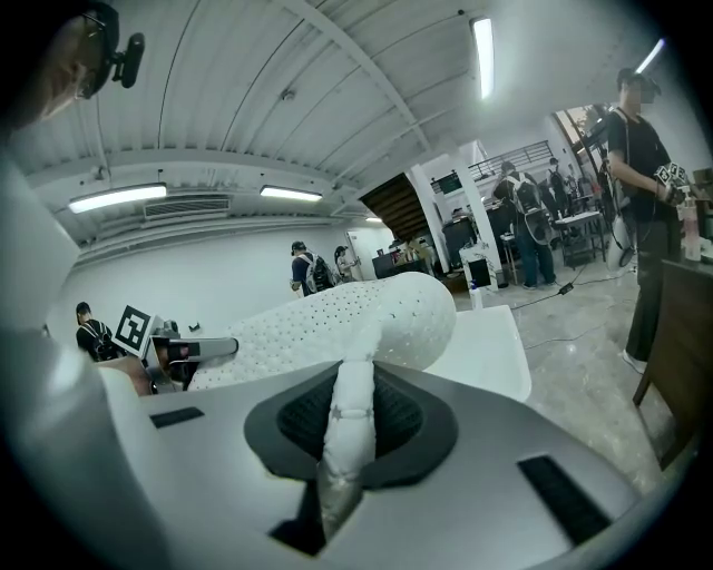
Does pixel (351, 200) or pixel (292, 128) sit farther from the camera?
[a] pixel (351, 200)
[b] pixel (292, 128)

a

Tell me the distance from the camera to pixel (293, 166).
[a] 1.14 metres
[b] 3.92 metres
[c] 2.11 metres

c

Is the distance from the camera to pixel (270, 170) greater than the distance to pixel (322, 161)?
[a] Yes
[b] No

b

What depth does the camera see pixel (318, 223) at?
[a] 2.19 metres
[b] 4.10 metres
[c] 7.69 metres
[d] 1.17 metres

b

How much distance separates the camera from pixel (286, 137)?
[a] 4.69 metres
[b] 3.27 metres
[c] 1.60 metres
[d] 2.29 metres

c

